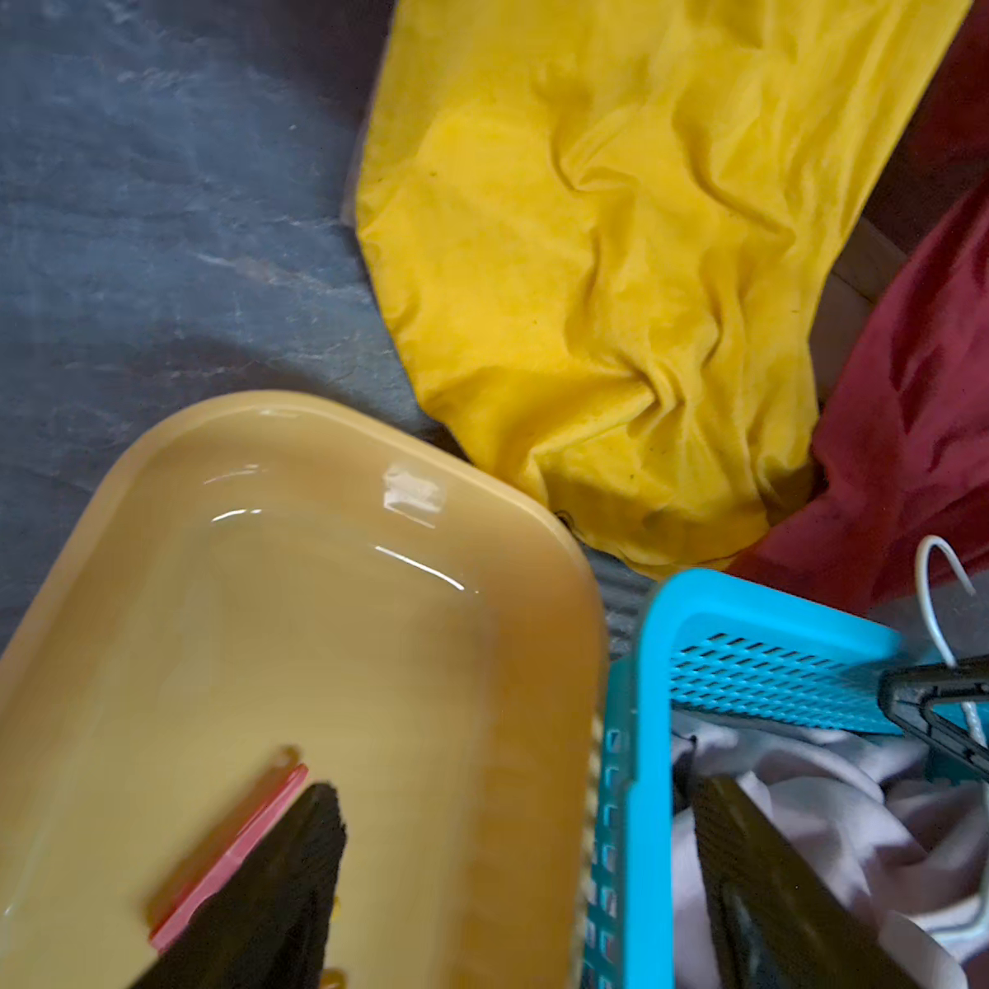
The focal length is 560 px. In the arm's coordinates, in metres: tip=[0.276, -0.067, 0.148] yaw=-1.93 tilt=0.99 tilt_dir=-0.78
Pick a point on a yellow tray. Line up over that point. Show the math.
Yellow tray: pixel (303, 585)
Where the gripper would land: (327, 771)
Error right in the image ≈ -0.017 m
Error up in the image ≈ 0.061 m
Image right, in the arm's axes = (cos(yaw), sin(yaw)) = (cos(-1.93), sin(-1.93)) = (-0.352, -0.936)
Image up, in the arm's axes = (-sin(yaw), cos(yaw)) = (0.936, -0.352)
Move = error right · image right + error up · image up = -0.017 · (-0.352, -0.936) + 0.061 · (0.936, -0.352) = (0.063, -0.006) m
Target = tip + move = (0.276, -0.067) + (0.063, -0.006) = (0.339, -0.073) m
Length of the move = √(0.063² + (-0.006)²) = 0.063 m
Lined up before the move (within 0.02 m)? 0.063 ≥ 0.02, so no
